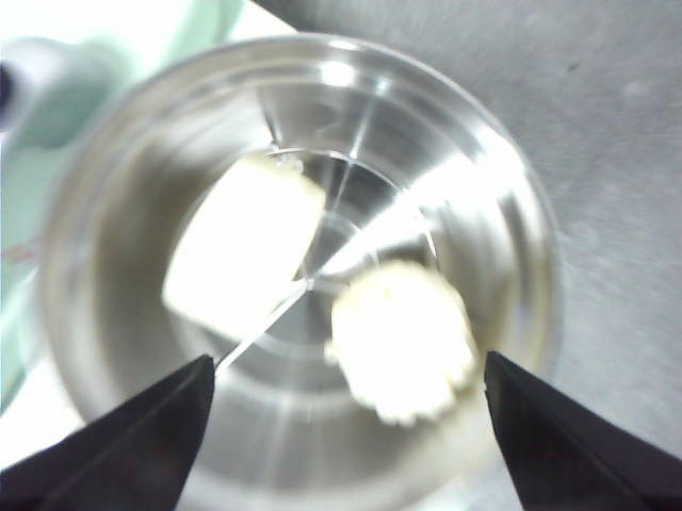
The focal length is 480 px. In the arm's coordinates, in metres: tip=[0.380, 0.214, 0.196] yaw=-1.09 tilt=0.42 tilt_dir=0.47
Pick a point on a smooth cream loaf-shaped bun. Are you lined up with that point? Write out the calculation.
Smooth cream loaf-shaped bun: at (242, 247)
Where the gripper would land: (350, 342)
Offset right in the image ≈ -0.035 m
Offset up in the image ≈ 0.032 m
Image right, in the arm's axes = (cos(yaw), sin(yaw)) = (cos(-1.09), sin(-1.09)) = (0.462, -0.887)
Image up, in the arm's axes = (-sin(yaw), cos(yaw)) = (0.887, 0.462)
Move = offset right × image right + offset up × image up = -0.035 × (0.462, -0.887) + 0.032 × (0.887, 0.462) = (0.012, 0.046) m
New position = tip + move = (0.380, 0.214) + (0.012, 0.046) = (0.392, 0.260) m
Distance to move = √(0.012² + 0.046²) = 0.048 m
Lined up (within 0.02 m)? 0.048 ≥ 0.02, so no
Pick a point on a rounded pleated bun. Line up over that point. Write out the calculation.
Rounded pleated bun: at (406, 342)
Where the gripper would land: (350, 342)
Offset right in the image ≈ 0.019 m
Offset up in the image ≈ 0.001 m
Image right, in the arm's axes = (cos(yaw), sin(yaw)) = (cos(-1.09), sin(-1.09)) = (0.462, -0.887)
Image up, in the arm's axes = (-sin(yaw), cos(yaw)) = (0.887, 0.462)
Move = offset right × image right + offset up × image up = 0.019 × (0.462, -0.887) + 0.001 × (0.887, 0.462) = (0.010, -0.016) m
New position = tip + move = (0.380, 0.214) + (0.010, -0.016) = (0.390, 0.198) m
Distance to move = √(0.010² + (-0.016)²) = 0.019 m
Lined up before moving (within 0.02 m)? 0.019 < 0.02, so yes
